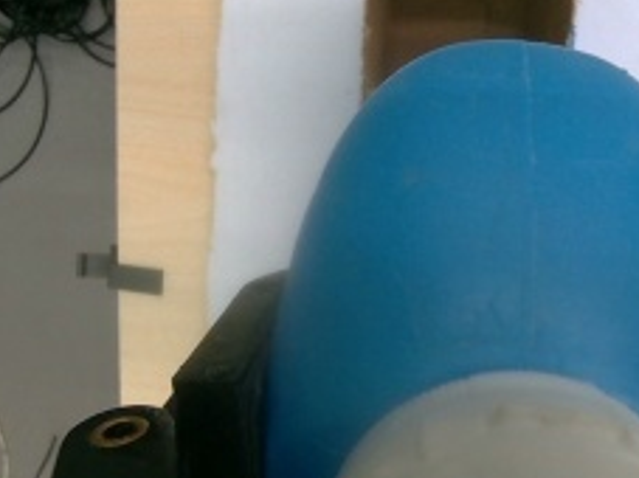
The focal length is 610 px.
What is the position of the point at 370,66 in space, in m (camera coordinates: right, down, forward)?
(0.027, -0.088, 0.315)

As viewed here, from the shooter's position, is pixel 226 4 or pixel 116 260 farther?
pixel 116 260

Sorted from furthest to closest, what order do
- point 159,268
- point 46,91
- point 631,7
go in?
point 46,91 > point 159,268 > point 631,7

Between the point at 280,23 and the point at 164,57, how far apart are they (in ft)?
0.319

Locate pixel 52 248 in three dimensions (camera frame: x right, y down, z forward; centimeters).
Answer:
(-51.2, 2.2, 128.2)

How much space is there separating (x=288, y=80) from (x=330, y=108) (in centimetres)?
3.8

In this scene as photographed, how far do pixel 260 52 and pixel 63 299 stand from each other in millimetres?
964

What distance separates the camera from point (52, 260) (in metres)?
1.284

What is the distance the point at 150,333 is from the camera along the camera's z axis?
1.747ft

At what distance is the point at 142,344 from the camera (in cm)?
53.5

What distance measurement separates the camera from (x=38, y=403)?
1318 millimetres

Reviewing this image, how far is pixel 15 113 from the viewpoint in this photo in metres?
1.267

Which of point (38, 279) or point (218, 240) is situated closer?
point (218, 240)

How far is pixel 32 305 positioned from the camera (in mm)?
1301

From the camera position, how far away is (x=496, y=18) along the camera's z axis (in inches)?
17.10

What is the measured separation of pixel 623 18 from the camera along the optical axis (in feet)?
1.378

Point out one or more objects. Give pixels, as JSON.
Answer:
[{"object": "bottle", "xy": [508, 274]}]

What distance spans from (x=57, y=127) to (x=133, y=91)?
820 millimetres
